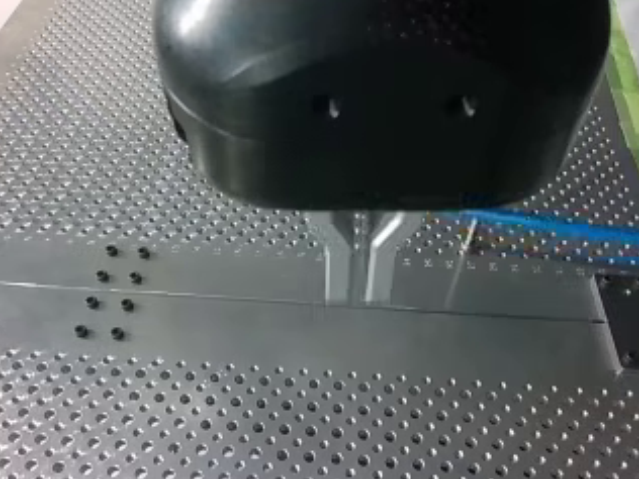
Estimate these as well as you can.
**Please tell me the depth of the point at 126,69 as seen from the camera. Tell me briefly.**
I'd say 0.777m.

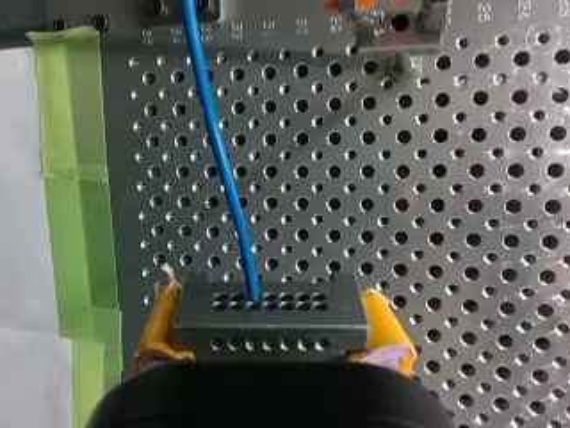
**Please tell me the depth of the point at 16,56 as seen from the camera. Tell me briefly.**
I'd say 0.367m.

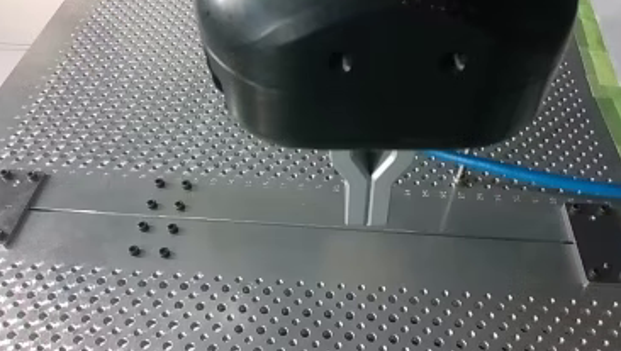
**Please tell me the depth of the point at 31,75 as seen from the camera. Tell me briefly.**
I'd say 0.716m.

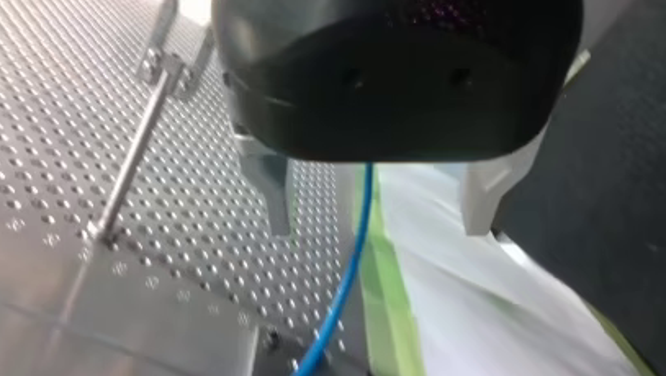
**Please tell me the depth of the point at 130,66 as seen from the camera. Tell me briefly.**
I'd say 0.559m.

